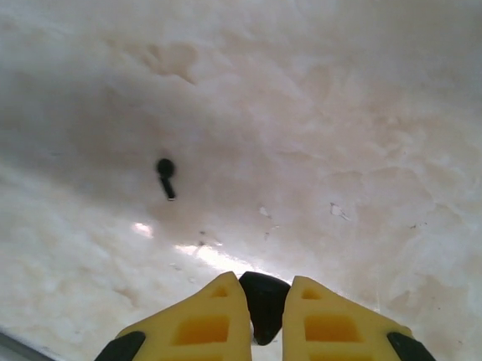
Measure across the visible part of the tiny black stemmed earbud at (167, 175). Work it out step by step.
Physical size ≈ 3.2 cm
Endpoints: (162, 158), (175, 198)
Size in pixels = √((175 - 162)² + (198 - 158)²) = 42 px
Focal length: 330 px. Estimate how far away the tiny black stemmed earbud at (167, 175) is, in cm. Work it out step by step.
Depth = focal length · physical size / size in pixels = 330 · 3.2 / 42 = 25.1 cm
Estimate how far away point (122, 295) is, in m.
0.272
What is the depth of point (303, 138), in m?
0.229
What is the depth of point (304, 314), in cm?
7.0
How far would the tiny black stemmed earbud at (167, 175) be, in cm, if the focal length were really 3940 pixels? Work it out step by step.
Depth = focal length · physical size / size in pixels = 3940 · 3.2 / 42 = 300.2 cm
